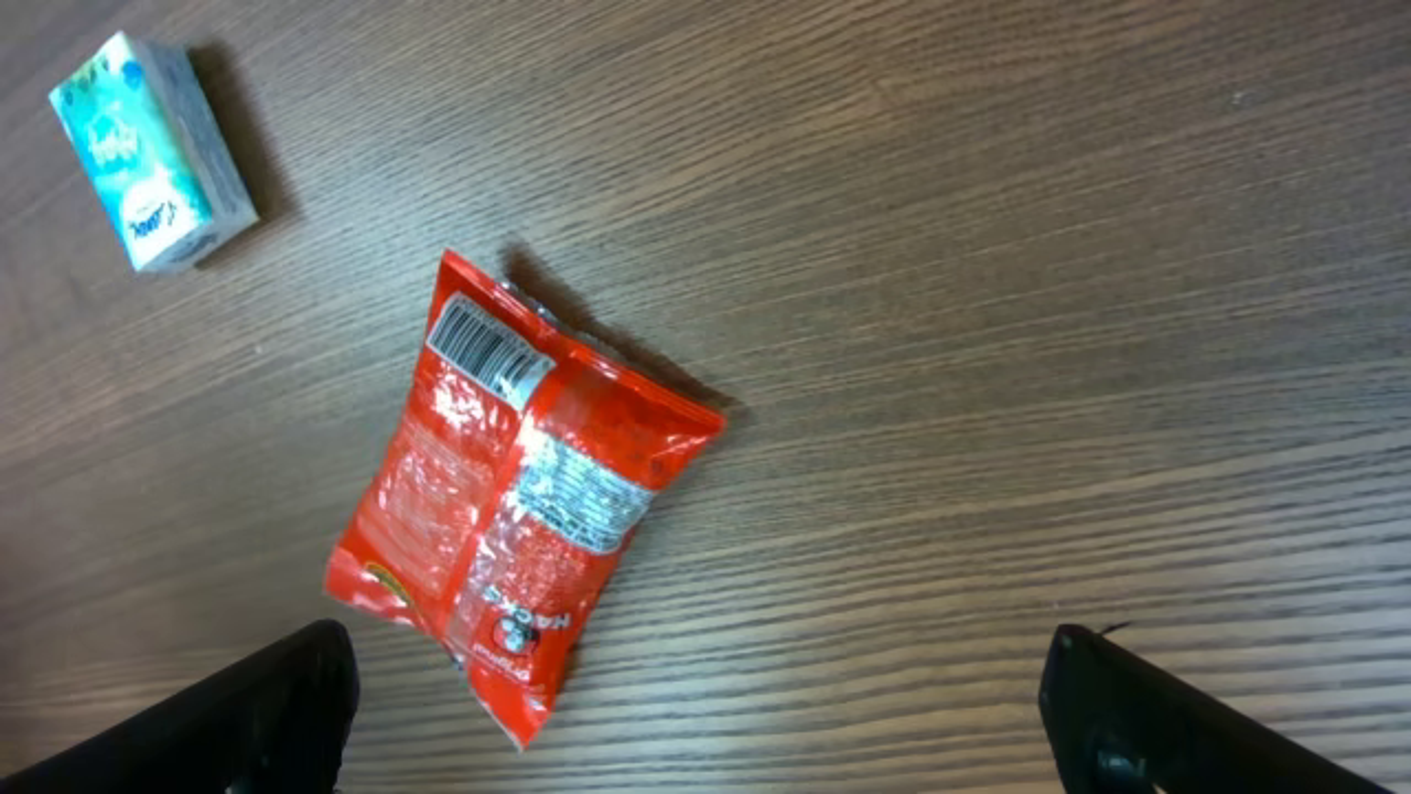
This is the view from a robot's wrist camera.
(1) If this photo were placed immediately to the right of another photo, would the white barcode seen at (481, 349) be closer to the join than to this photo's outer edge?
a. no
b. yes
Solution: b
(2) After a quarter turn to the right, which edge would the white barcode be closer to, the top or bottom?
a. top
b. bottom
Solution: a
